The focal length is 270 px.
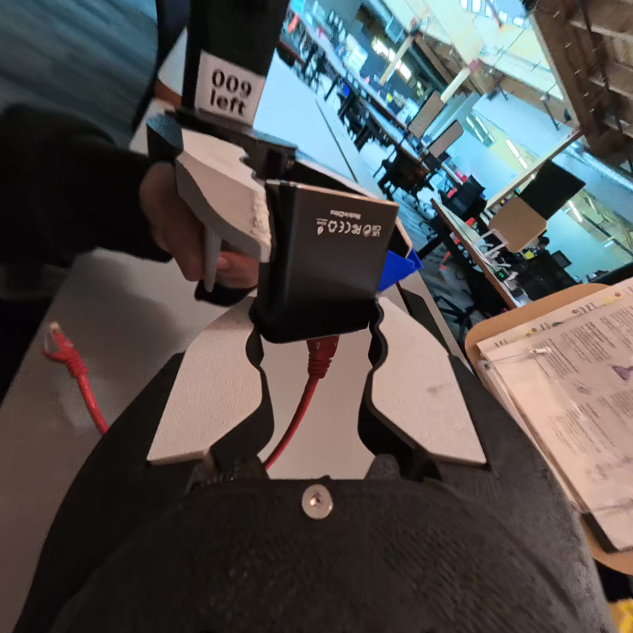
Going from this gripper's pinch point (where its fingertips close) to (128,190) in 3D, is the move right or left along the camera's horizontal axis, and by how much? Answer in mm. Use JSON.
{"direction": "left", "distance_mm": 131}

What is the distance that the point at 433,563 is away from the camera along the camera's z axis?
1.68 inches

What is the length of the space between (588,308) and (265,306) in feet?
1.773

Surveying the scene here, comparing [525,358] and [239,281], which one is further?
[525,358]

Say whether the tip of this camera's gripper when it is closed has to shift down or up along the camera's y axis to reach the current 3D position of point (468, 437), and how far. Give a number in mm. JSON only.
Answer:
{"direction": "down", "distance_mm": 38}

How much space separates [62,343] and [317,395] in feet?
0.798

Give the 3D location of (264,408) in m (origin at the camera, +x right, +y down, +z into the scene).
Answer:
(-0.014, 0.025, 0.072)

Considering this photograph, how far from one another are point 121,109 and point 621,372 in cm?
245.1

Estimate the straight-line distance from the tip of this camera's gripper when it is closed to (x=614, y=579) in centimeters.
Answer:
166.1

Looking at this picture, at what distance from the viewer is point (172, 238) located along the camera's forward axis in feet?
0.567

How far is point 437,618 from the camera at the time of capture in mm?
38

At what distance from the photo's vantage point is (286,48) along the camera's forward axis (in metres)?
2.200

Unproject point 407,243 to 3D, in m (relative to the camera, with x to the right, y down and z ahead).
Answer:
(0.040, -0.032, 0.116)

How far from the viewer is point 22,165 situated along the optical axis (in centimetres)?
17.5

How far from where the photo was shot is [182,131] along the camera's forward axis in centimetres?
11.7

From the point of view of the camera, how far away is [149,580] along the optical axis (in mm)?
41

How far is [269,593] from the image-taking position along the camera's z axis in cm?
4.0

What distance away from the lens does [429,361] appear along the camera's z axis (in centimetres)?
8.8

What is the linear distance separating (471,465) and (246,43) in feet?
0.708

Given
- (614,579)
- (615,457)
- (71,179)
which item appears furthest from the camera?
(614,579)

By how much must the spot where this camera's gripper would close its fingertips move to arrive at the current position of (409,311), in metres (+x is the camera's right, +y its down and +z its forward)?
(0.225, -0.004, 0.498)

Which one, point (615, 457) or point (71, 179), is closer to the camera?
point (71, 179)

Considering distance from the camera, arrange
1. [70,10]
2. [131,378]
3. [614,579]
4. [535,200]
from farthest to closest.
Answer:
[70,10] > [535,200] > [614,579] > [131,378]

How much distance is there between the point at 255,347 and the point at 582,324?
1.740ft

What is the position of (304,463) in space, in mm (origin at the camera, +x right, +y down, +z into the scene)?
(-12, 150, 271)

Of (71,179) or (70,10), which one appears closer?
(71,179)

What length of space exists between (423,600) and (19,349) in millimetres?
301
